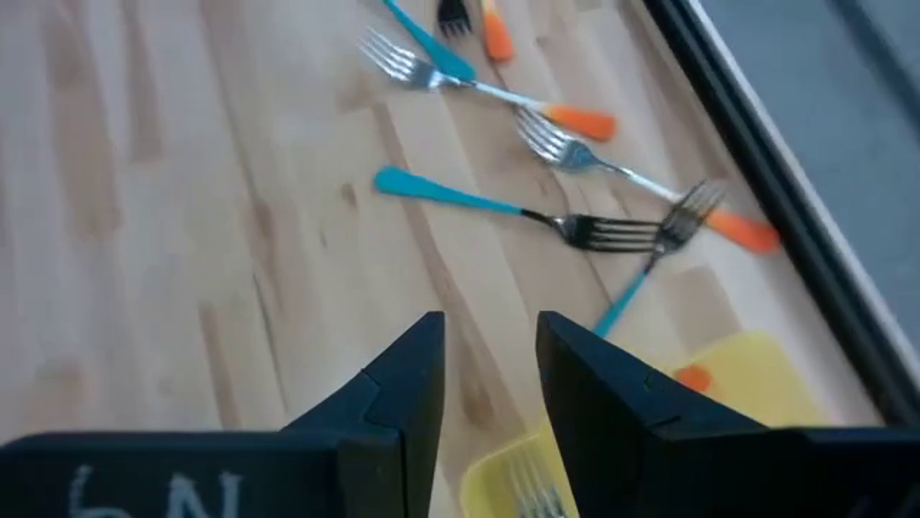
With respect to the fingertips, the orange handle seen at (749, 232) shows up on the right side of the frame.
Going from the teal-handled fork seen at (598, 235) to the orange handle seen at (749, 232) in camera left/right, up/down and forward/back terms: 0.10 metres right, 0.00 metres up and 0.01 metres back.
